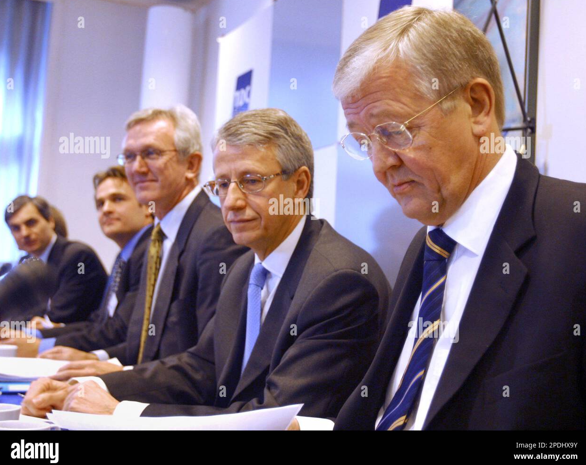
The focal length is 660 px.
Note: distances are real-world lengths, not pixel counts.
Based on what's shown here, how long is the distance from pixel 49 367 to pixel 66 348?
329mm

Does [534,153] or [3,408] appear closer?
[3,408]

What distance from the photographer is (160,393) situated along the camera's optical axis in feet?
6.75

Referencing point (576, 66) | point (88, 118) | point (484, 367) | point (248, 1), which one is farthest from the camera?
point (88, 118)

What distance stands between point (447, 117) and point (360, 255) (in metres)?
0.71

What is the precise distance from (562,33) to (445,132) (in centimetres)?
95

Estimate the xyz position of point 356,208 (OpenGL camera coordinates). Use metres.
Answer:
(0.28, 0.10, -2.91)

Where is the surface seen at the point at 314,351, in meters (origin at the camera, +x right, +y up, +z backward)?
(0.05, -0.29, -1.63)

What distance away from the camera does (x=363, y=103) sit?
1.26 metres

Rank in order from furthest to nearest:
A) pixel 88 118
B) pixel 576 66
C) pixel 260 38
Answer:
pixel 88 118
pixel 260 38
pixel 576 66

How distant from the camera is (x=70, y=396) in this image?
1779mm

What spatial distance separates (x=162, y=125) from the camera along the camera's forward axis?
2.94m

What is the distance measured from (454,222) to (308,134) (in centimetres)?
231

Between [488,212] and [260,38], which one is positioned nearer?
[488,212]

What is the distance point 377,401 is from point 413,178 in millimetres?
438

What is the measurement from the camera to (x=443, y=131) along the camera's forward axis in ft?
3.94

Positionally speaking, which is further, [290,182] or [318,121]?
[318,121]

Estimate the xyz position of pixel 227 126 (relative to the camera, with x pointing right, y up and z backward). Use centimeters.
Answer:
(-20, 33, -205)

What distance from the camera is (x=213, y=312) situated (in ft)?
7.83

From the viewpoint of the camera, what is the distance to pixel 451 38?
121 centimetres

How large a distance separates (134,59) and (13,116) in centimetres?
129

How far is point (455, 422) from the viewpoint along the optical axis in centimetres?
105

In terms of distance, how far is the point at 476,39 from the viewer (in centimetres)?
123
